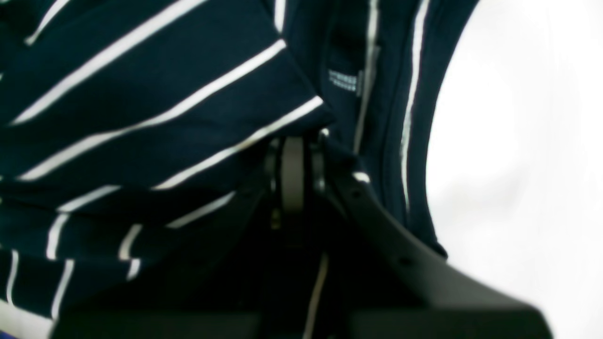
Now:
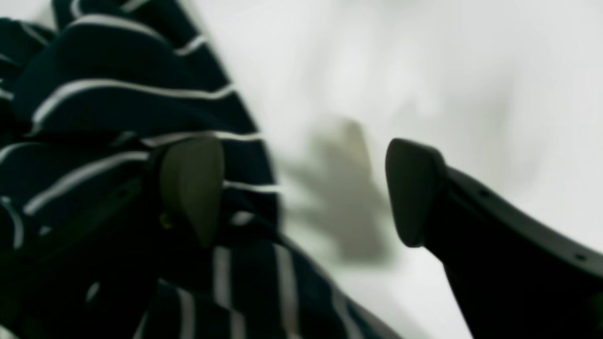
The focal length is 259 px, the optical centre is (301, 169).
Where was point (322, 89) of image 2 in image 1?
out of view
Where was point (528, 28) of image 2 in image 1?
out of view
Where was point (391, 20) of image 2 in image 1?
out of view
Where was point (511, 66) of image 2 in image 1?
out of view
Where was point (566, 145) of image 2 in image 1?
out of view
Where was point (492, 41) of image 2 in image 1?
out of view
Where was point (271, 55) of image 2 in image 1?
out of view
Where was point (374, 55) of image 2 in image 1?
out of view
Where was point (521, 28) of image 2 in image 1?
out of view
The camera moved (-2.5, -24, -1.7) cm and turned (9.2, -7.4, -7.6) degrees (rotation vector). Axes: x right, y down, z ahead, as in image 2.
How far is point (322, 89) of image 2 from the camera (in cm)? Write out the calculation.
In image 1: out of view, so can't triangulate
Depth by eye: about 13.8 cm
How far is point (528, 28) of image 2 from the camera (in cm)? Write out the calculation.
In image 1: out of view, so can't triangulate
Depth by eye: about 12.8 cm
